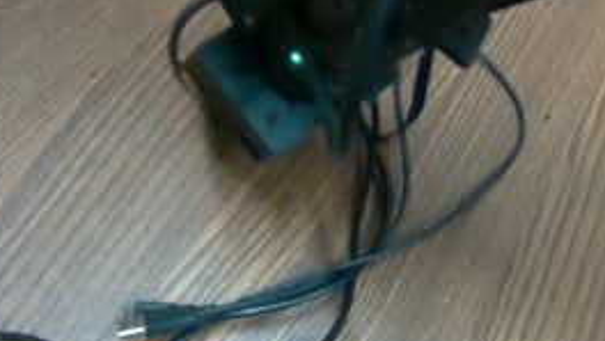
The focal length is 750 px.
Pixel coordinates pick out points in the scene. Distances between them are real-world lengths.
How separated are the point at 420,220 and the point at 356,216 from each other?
40 mm

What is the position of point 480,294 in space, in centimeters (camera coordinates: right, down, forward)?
(10.7, 7.5, 43.6)

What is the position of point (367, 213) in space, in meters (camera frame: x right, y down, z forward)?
(0.042, 0.027, 0.464)

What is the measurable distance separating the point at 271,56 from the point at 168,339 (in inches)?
6.47

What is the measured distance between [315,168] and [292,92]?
104 millimetres

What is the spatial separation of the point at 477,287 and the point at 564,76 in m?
0.187

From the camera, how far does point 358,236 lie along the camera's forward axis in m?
0.455

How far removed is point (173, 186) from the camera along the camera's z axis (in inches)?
18.53

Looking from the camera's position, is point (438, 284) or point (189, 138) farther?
point (189, 138)

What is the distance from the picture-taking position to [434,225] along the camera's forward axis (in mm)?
459

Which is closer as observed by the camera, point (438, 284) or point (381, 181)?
point (438, 284)

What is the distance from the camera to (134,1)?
0.547 meters

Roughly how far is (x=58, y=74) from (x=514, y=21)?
320 millimetres

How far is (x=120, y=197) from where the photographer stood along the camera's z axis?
1.530 ft

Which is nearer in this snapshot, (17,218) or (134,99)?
(17,218)

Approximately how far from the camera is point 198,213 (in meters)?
0.462

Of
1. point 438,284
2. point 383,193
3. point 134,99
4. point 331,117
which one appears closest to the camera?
point 331,117

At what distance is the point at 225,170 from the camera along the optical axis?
47.7 centimetres

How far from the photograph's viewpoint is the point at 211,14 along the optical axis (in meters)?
0.544

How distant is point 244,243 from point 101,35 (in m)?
0.183

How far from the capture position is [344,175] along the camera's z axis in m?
0.477

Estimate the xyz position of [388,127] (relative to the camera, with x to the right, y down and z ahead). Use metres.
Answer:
(0.058, -0.029, 0.497)

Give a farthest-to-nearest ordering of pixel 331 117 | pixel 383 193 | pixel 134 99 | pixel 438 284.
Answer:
1. pixel 134 99
2. pixel 383 193
3. pixel 438 284
4. pixel 331 117
